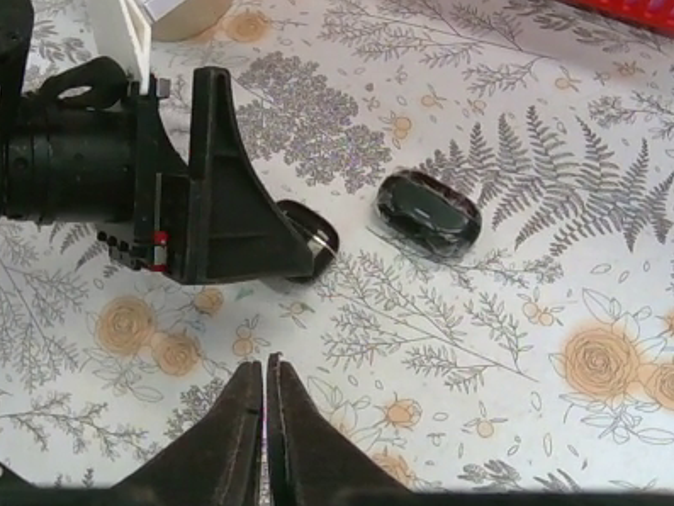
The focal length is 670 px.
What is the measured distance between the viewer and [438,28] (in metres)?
0.489

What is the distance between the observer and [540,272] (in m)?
0.419

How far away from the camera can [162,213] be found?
1.043 feet

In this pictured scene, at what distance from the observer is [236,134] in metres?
0.313

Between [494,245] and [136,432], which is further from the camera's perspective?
[494,245]

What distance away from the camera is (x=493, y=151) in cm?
45.1

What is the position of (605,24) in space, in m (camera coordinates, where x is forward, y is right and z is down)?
(0.480, 0.181, -0.154)

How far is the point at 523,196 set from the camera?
0.438 metres

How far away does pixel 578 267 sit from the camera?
1.374 feet

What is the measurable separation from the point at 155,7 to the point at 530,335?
0.275 metres

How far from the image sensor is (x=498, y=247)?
42.7 centimetres

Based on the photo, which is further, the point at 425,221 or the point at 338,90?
the point at 338,90

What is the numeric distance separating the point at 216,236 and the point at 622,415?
248 millimetres

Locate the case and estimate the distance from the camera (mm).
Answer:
[314,238], 404 mm

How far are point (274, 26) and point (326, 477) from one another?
0.463 meters

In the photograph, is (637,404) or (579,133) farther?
(579,133)

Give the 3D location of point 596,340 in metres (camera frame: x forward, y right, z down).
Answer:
(0.402, 0.151, 0.052)

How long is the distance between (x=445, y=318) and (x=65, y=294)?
24.9 centimetres
